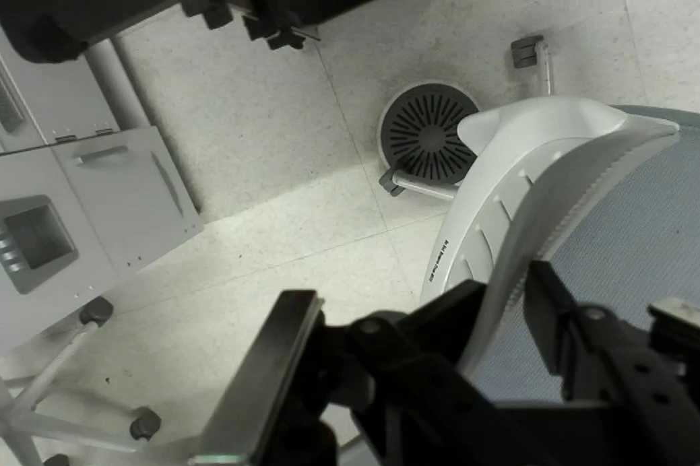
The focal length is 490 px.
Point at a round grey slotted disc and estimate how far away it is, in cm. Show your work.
Location: (423, 147)
Edge pixels: (416, 175), (446, 85)
Span in the image = √((446 − 416)² + (175 − 85)²) = 95 px
Real span ≈ 20.5 cm
Depth = focal length × real span ÷ span in the image = 490 × 20.5 ÷ 95 = 105.7 cm
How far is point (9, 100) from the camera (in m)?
0.771
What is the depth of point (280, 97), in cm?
110.4
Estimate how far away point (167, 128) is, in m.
1.156
